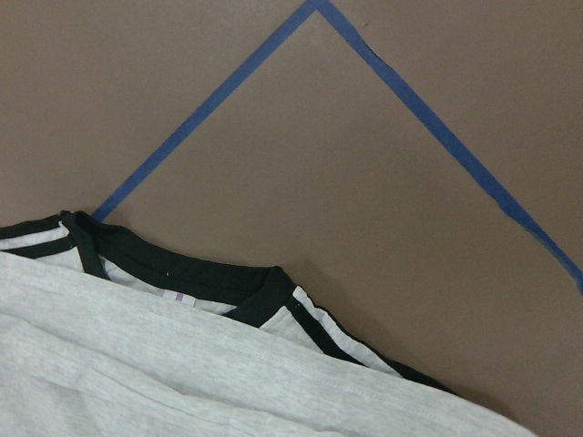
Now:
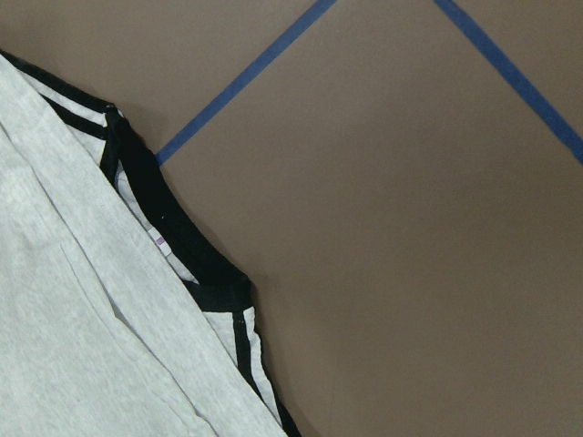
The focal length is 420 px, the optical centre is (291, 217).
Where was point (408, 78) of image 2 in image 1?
[351, 118]
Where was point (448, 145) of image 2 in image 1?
[392, 184]
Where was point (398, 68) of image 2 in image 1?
[341, 108]
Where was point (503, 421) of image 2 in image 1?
out of view
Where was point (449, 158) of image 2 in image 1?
[394, 197]
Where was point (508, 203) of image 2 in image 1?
[453, 241]
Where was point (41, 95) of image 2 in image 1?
out of view
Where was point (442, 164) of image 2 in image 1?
[387, 203]
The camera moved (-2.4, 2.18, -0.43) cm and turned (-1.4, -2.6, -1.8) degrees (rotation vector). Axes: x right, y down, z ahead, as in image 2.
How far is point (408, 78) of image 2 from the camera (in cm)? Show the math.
Same point in image 1: (351, 118)
Lens distortion: small
Corrected for the turn = (351, 118) rotated by (1.4, 2.6, 1.8) degrees = (374, 109)
Shift in x = 374 − 408 = -34 px
Pixels from centre = 374 − 291 = 83 px
Depth = (focal length × move right − pixels from centre × move ahead) ÷ shift = (420 × (-2.4) − 83 × (-0.43)) ÷ (-34) = (-1008 − (-35.69)) ÷ (-34) = -972.31 ÷ (-34) = 28.6 cm
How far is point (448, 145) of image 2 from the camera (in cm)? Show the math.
Same point in image 1: (392, 184)
Lens distortion: small
Corrected for the turn = (392, 184) rotated by (1.4, 2.6, 1.8) degrees = (414, 177)
Shift in x = 414 − 448 = -34 px
Pixels from centre = 414 − 291 = 123 px
Depth = (focal length × move right − pixels from centre × move ahead) ÷ shift = (420 × (-2.4) − 123 × (-0.43)) ÷ (-34) = (-1008 − (-52.89)) ÷ (-34) = -955.11 ÷ (-34) = 28.1 cm
